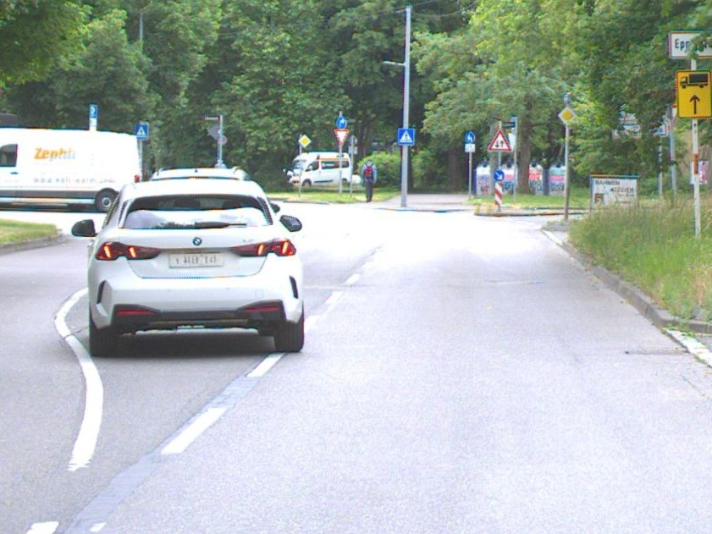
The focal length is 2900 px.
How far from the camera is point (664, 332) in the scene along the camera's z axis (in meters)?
27.3

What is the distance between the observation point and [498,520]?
41.9 ft

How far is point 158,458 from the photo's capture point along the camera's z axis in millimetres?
15520

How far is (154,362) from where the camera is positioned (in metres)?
23.4

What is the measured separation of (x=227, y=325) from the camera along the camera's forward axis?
2353 cm

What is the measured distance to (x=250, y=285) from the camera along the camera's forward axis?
23397 mm

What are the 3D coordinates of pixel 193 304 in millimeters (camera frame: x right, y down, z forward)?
(-1297, 295, 23338)

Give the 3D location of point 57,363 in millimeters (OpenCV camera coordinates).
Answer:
(-2378, 765, 23329)

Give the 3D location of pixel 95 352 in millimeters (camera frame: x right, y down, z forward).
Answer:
(-2177, 713, 24438)

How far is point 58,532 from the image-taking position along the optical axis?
12.5 m

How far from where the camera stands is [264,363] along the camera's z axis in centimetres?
2322

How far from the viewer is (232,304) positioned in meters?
23.4
